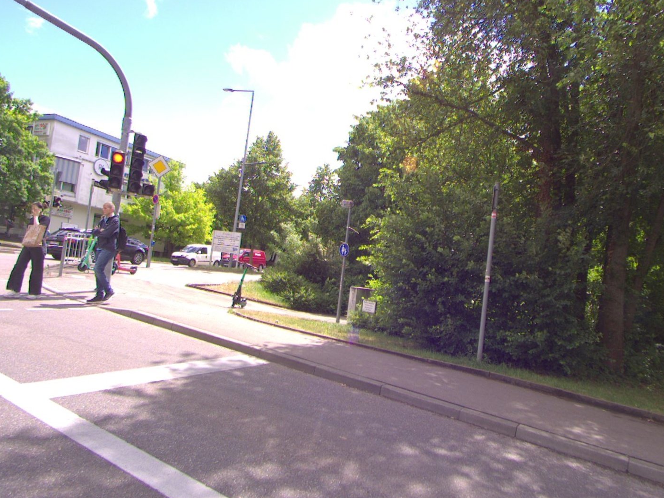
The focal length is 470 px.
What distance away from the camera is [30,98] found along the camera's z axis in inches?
1383

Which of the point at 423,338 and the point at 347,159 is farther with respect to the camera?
the point at 347,159

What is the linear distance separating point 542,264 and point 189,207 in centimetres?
4434

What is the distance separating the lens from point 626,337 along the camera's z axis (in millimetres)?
9019

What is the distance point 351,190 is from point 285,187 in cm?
538

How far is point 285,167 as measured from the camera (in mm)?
30058

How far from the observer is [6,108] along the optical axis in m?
34.7

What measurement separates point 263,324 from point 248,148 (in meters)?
21.6

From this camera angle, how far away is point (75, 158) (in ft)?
140

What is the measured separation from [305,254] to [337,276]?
1.84 meters

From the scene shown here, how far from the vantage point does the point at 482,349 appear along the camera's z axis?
289 inches

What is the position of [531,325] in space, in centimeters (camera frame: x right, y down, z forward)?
(378, 140, 856)

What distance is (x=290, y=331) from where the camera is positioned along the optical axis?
8898mm

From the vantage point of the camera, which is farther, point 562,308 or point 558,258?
point 558,258

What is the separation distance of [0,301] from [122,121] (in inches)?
184

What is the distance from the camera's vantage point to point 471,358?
845cm

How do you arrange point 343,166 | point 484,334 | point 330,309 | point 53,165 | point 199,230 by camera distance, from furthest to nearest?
1. point 199,230
2. point 53,165
3. point 343,166
4. point 330,309
5. point 484,334

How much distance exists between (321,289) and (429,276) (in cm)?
1372

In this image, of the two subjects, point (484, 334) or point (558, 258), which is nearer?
point (484, 334)

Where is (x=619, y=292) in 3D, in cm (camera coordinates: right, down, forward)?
(556, 80, 866)

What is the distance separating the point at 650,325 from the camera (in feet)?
33.4

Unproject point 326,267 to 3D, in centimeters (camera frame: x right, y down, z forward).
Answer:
(-21, 86, 2206)

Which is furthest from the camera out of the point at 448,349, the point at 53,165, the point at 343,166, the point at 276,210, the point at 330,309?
the point at 53,165
